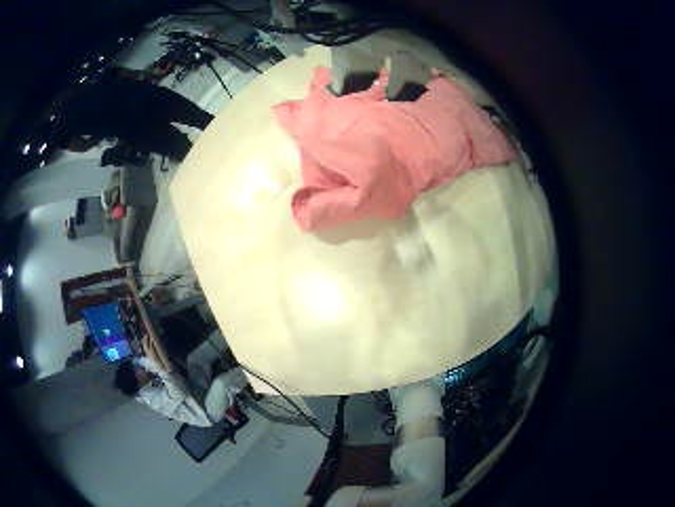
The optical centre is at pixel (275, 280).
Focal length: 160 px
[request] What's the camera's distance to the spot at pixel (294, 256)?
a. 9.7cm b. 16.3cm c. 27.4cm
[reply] c
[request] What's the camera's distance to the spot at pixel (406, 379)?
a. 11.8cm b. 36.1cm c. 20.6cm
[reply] c
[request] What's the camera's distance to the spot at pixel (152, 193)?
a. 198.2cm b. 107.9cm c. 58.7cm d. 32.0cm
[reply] a
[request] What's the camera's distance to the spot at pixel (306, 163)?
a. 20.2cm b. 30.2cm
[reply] a
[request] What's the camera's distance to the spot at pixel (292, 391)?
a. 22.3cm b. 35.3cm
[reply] b
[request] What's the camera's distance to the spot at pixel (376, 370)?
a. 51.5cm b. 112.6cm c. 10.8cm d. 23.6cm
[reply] d
